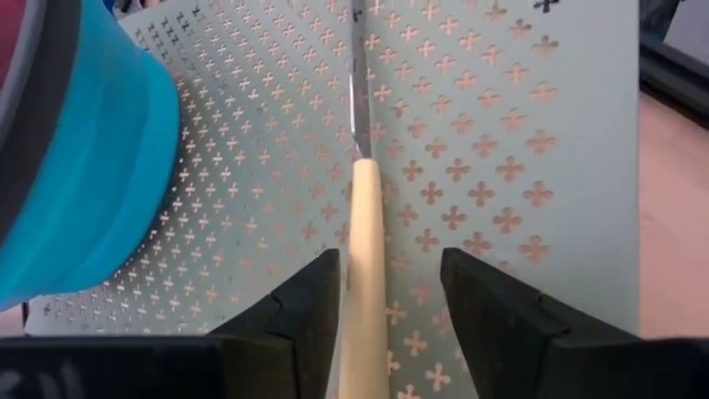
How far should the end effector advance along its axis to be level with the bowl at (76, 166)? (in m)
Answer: That'd be 0.030 m.
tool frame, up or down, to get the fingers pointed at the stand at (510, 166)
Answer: It's up.
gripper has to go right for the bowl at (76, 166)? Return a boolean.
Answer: false
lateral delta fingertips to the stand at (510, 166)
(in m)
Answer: Estimate: 0.037 m to the right.
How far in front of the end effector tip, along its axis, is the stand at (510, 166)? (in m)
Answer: Estimated 0.012 m.
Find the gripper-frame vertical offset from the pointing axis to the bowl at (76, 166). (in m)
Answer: The gripper should go 0.022 m up.
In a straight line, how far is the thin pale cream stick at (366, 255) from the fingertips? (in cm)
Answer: Around 1.0 cm, I'd say.
